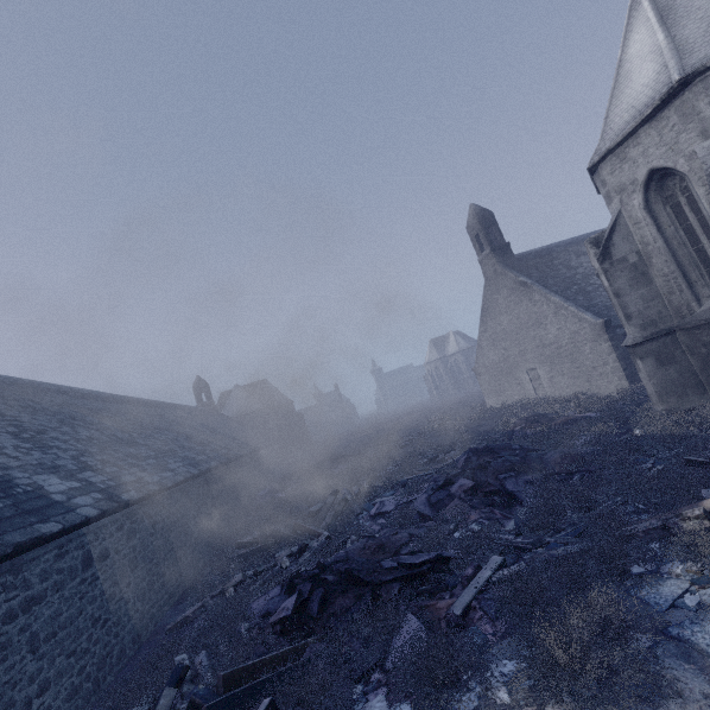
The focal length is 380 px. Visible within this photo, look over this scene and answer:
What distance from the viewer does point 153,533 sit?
996 cm

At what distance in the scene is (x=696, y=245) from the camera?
31.7ft

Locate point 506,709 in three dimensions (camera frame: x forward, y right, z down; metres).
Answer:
(3.52, 1.39, 3.26)

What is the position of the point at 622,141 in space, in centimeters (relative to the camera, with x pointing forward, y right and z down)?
(1004, 717, -571)

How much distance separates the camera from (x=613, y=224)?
1075 cm

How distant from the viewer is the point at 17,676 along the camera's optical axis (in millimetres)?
5182

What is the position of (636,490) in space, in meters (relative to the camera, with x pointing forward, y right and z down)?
(6.44, 4.79, 2.30)

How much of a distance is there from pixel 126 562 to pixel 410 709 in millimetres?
7196

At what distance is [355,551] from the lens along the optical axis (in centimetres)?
763

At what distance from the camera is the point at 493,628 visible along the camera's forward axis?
4696 mm

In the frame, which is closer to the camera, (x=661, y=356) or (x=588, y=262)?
(x=661, y=356)

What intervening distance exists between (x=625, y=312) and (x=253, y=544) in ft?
40.5

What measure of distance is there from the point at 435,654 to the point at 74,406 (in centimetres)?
1742

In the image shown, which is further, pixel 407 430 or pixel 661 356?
pixel 407 430

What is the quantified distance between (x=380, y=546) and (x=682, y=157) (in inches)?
447

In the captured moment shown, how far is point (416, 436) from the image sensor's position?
24073mm

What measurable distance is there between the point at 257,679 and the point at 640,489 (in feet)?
20.5

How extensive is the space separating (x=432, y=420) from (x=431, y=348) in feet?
157

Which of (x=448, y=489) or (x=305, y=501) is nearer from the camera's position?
(x=448, y=489)

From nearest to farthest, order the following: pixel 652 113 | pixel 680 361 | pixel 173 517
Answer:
pixel 652 113 → pixel 680 361 → pixel 173 517

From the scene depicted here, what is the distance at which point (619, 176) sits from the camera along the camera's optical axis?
34.3 ft

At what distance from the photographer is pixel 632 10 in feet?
35.7

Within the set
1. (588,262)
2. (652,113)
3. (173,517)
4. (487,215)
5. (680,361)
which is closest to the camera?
(652,113)
